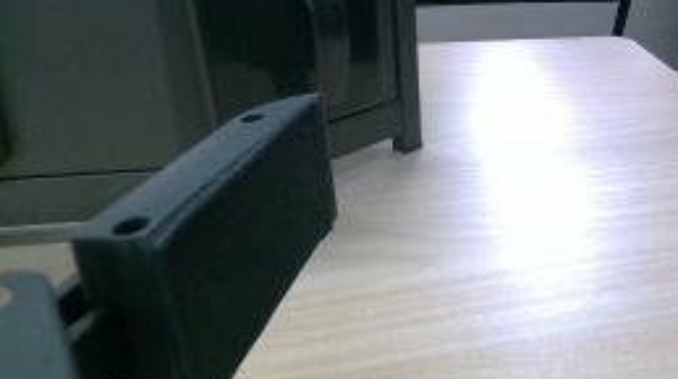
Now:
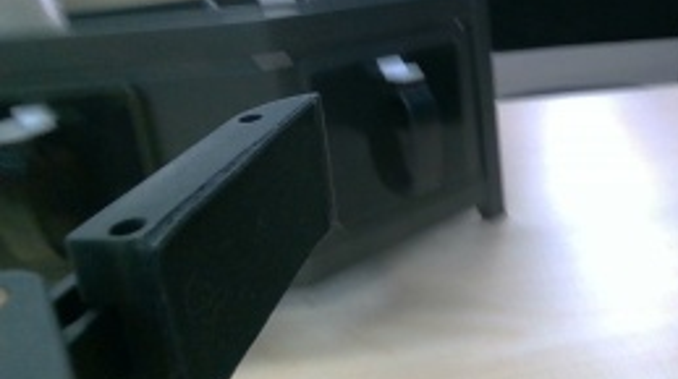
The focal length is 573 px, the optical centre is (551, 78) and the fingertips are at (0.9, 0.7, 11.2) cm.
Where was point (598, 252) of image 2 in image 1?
[521, 184]
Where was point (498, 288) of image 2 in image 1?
[407, 218]
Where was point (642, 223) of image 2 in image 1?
[569, 158]
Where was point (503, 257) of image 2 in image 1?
[416, 187]
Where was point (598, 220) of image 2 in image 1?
[522, 155]
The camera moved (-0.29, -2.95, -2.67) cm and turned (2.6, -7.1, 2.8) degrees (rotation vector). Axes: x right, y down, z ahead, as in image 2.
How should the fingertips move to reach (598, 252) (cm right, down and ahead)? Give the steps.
Same point in image 1: (521, 184)
Lens distortion: small
With the camera's turn undone = (521, 184) rotated by (-2.6, 7.1, -2.8) degrees = (598, 211)
Disparity in y = 211 - 252 = -41 px
Pixels from centre = 211 - 78 = 133 px
Depth = (focal length * move down - pixels from centre * move ahead) / disparity = (573 * (-2.95) - 133 * (-2.67)) / (-41) = (-1690.35 - (-355.11)) / (-41) = -1335.24 / (-41) = 32.6 cm
Right of the camera = (x - centre x) * depth / focal length = (598 - 551) * 32.6 / 573 = 2.7 cm
Down from the camera = (y - centre y) * depth / focal length = (252 - 78) * 32.6 / 573 = 9.9 cm
From the fingertips = (right, down, depth) - fingertips = (2.7, 9.9, 32.6) - (0.9, 0.7, 11.2) = (1.8, 9.2, 21.4) cm
If I closed now, would that point be between the fingertips? no
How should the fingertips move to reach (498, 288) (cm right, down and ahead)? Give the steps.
Same point in image 1: (407, 218)
Lens distortion: small
With the camera's turn undone = (407, 218) rotated by (-2.6, 7.1, -2.8) degrees = (487, 248)
Disparity in y = 248 - 288 = -40 px
Pixels from centre = 248 - 78 = 170 px
Depth = (focal length * move down - pixels from centre * move ahead) / disparity = (573 * (-2.95) - 170 * (-2.67)) / (-40) = (-1690.35 - (-453.9)) / (-40) = -1236.45 / (-40) = 30.9 cm
Right of the camera = (x - centre x) * depth / focal length = (498 - 551) * 30.9 / 573 = -2.9 cm
Down from the camera = (y - centre y) * depth / focal length = (288 - 78) * 30.9 / 573 = 11.3 cm
From the fingertips = (right, down, depth) - fingertips = (-2.9, 11.3, 30.9) - (0.9, 0.7, 11.2) = (-3.8, 10.6, 19.7) cm
If I closed now, would that point be between the fingertips? no
